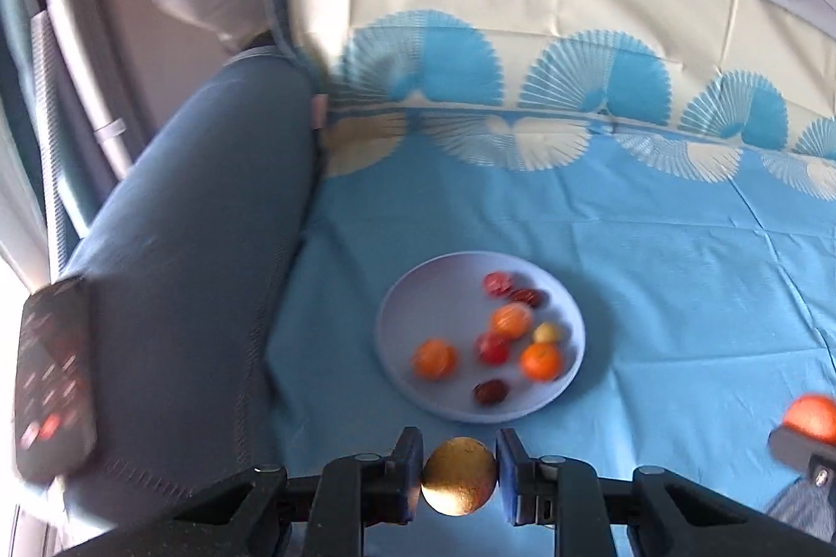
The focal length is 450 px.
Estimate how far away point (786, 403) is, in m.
0.404
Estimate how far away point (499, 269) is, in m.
0.492
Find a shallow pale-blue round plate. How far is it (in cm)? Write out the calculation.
Pixel: (438, 300)
Edges: (375, 332), (584, 342)
Span in pixels = sqrt((584 - 375)^2 + (342 - 332)^2) = 209 px
True span ≈ 20.1 cm
Distance = focal length * true span / span in pixels = 450 * 20.1 / 209 = 43.3 cm
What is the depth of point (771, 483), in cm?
35.1
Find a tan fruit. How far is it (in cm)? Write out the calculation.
Pixel: (459, 476)
Edges: (435, 509), (484, 445)
Span in pixels = sqrt((484 - 435)^2 + (509 - 445)^2) = 81 px
True span ≈ 2.6 cm
Distance = focal length * true span / span in pixels = 450 * 2.6 / 81 = 14.4 cm
